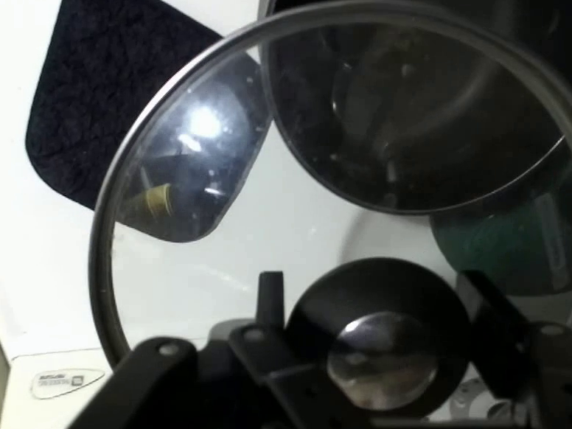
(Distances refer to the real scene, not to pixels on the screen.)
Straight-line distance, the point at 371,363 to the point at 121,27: 0.313 m.
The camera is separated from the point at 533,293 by 0.197 m.
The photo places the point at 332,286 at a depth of 0.137 m.
